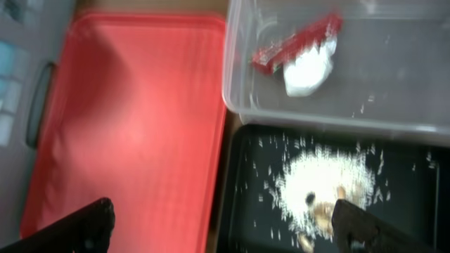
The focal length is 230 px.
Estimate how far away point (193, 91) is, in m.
0.351
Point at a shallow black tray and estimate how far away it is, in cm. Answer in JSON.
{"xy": [246, 176], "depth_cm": 31.8}
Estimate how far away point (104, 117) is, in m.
0.371
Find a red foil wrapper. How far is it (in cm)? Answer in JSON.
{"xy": [295, 43], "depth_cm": 30.6}
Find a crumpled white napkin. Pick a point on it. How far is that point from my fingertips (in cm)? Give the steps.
Where the fingertips would meet: at (222, 209), depth ≈ 9.5 cm
Crumpled white napkin: at (307, 70), depth ≈ 28.4 cm
Forward = object depth - fingertip depth = 28.4 - 9.5 = 18.9 cm
Right of the fingertips ≈ 10.6 cm
Down from the fingertips ≈ -10.4 cm
Total distance = √(forward² + right² + down²) = √(18.9² + 10.6² + (-10.4)²) = 24.0 cm
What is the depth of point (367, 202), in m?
0.287
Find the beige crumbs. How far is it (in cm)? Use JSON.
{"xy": [323, 214], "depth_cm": 28.7}
